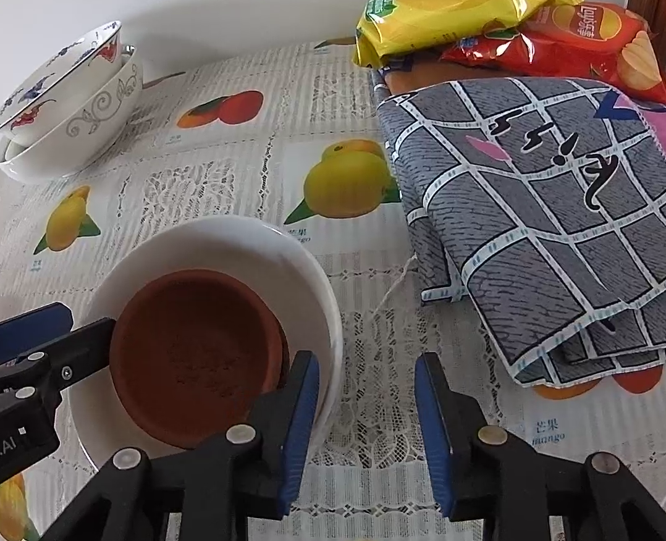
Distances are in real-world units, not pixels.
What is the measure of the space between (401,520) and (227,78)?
40.3cm

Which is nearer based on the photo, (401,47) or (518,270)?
(518,270)

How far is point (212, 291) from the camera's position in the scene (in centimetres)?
14.7

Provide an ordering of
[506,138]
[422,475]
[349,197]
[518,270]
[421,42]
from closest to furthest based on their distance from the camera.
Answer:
[518,270], [422,475], [506,138], [349,197], [421,42]

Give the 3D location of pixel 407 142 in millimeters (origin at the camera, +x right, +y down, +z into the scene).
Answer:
(37, -65, 184)

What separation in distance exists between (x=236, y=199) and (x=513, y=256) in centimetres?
18.5

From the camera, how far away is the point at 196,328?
14.9cm

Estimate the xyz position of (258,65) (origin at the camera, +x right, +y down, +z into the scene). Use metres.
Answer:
(-0.083, -0.216, 0.356)

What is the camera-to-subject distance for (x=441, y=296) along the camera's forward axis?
0.17m

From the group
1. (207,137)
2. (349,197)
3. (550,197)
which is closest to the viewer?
(550,197)

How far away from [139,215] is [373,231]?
178 mm

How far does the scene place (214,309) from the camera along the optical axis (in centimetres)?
14.9

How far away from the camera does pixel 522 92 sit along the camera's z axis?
19.4 centimetres

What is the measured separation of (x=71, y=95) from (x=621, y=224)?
0.43 metres

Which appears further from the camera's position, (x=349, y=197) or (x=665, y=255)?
(x=349, y=197)

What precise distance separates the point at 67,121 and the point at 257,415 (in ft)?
1.02

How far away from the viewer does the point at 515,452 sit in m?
0.07

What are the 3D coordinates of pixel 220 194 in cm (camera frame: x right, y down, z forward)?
(-7.9, -5.2, 25.4)

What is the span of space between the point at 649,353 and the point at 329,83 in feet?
1.04

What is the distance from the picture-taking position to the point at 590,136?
6.93 inches

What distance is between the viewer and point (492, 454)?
0.226 feet

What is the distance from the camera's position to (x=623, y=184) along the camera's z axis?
0.17 meters

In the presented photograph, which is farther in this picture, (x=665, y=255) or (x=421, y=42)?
(x=421, y=42)
